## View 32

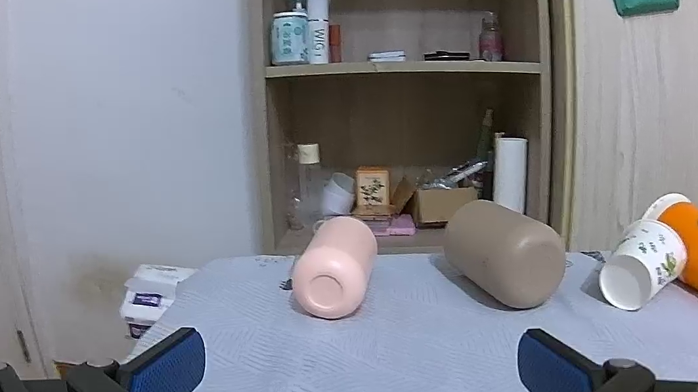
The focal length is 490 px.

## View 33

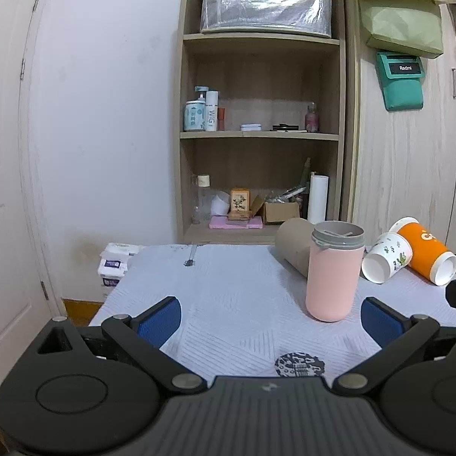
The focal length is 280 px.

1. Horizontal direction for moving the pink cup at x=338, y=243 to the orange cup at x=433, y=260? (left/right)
right
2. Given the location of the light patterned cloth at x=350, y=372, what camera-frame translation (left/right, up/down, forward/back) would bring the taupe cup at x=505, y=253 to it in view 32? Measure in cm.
left by 12.4 cm / down by 7.4 cm / back by 6.7 cm
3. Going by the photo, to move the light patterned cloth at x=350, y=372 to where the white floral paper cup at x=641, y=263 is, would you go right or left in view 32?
right
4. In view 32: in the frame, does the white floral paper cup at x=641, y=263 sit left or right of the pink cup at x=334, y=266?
right
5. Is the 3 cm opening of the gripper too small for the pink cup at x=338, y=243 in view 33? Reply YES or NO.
YES
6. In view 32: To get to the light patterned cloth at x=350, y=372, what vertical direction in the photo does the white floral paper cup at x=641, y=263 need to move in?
down
